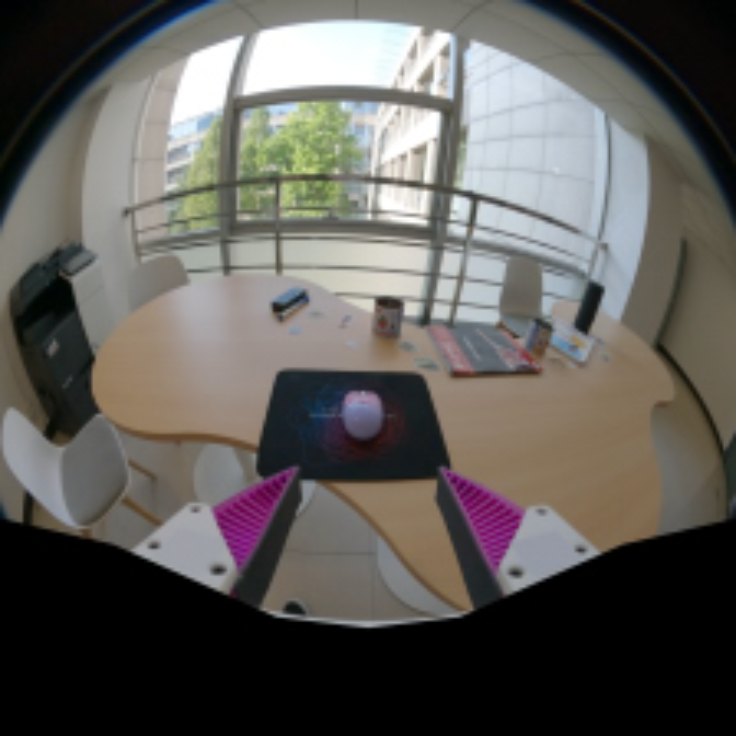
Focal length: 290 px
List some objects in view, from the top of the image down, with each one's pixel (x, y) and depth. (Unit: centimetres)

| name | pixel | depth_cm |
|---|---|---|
| white chair | [162, 274] | 110.5 |
| white chair | [520, 294] | 158.8 |
| black cylindrical bottle | [593, 297] | 81.7 |
| mug | [389, 310] | 66.0 |
| metal can | [540, 333] | 68.9 |
| black and red book | [464, 349] | 68.4 |
| pink computer mouse | [363, 415] | 43.5 |
| black mouse pad | [300, 428] | 45.5 |
| white chair | [221, 474] | 111.5 |

